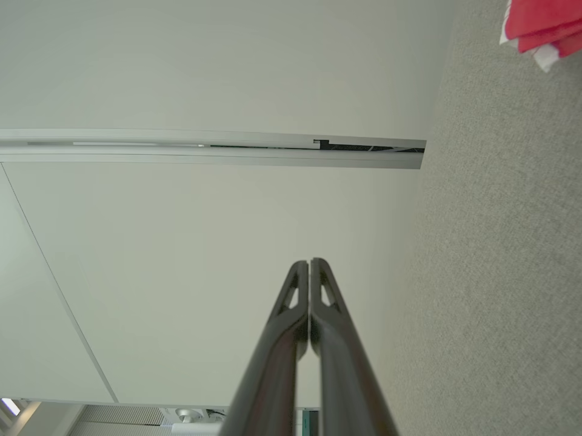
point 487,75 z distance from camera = 0.224 m.
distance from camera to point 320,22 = 0.592 m.
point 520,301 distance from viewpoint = 0.165 m.
